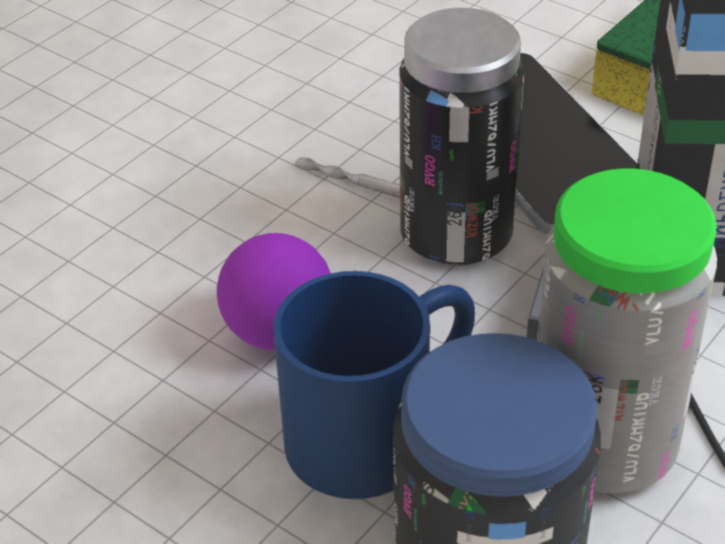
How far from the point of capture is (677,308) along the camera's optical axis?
21.88 inches

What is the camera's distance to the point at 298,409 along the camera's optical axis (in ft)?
2.01

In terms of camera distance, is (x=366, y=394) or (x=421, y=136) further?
(x=421, y=136)

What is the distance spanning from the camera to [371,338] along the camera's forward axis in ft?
2.16

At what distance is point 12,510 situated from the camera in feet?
2.09

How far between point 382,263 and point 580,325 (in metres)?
0.20

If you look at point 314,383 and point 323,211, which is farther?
point 323,211

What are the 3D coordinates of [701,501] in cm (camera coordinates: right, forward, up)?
(15.4, 63.3, -10.4)

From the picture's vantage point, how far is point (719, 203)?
2.259ft

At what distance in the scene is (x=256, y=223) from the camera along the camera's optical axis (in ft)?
2.57

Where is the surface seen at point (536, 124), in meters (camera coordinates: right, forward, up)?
(0.104, 0.831, 0.088)

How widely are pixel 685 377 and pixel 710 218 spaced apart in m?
0.07

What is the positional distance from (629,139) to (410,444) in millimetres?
347

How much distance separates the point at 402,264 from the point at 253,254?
0.354 ft

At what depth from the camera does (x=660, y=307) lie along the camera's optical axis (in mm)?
553

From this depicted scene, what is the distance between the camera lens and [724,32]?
622 mm

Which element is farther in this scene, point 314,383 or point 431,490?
point 314,383
